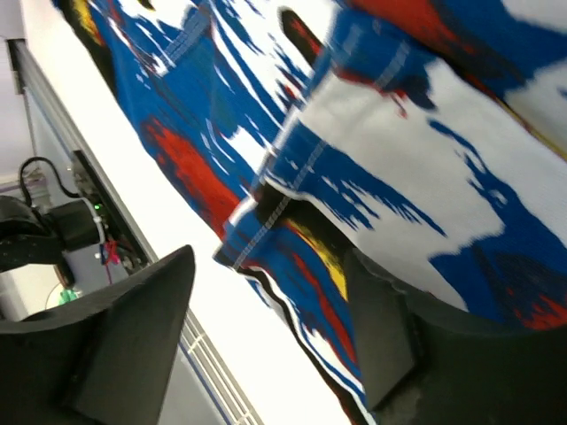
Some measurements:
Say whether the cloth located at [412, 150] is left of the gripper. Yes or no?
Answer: No
